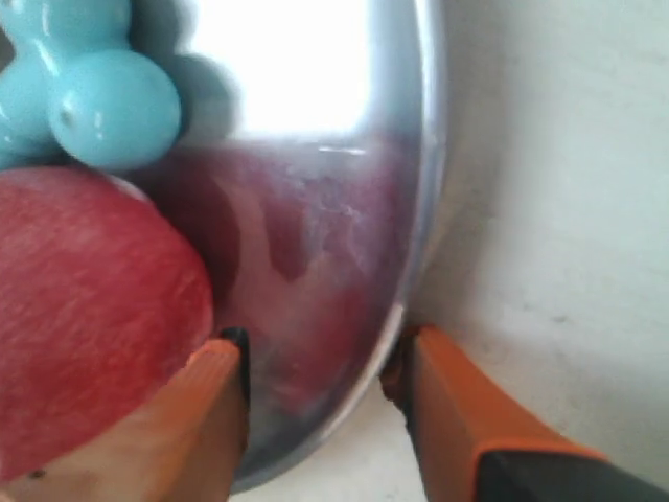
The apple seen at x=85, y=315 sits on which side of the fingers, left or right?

Left.

